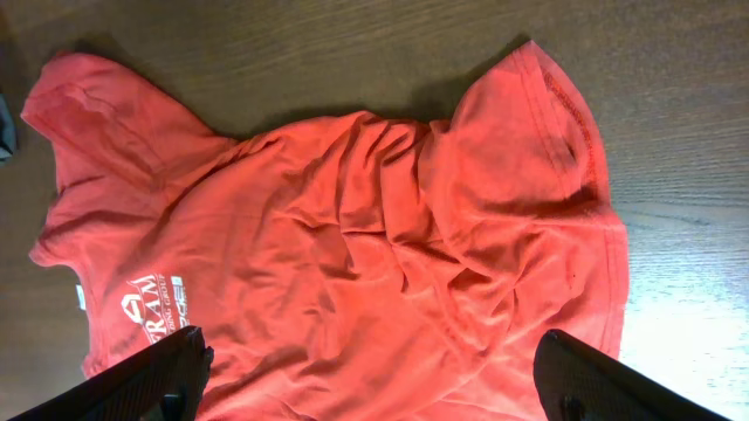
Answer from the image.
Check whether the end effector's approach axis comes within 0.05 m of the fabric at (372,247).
No
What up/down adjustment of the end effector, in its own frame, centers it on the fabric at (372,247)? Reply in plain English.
The TCP, moving up or down in the gripper's frame to center on the fabric at (372,247), needs to go 0.091 m down.
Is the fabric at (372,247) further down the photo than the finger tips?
No.
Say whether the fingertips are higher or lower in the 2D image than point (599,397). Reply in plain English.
In the 2D image, the fingertips appear higher than point (599,397).
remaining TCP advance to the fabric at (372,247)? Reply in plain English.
The fabric at (372,247) lies ahead of the gripper tips, along the gripper axis, by 0.207 m.
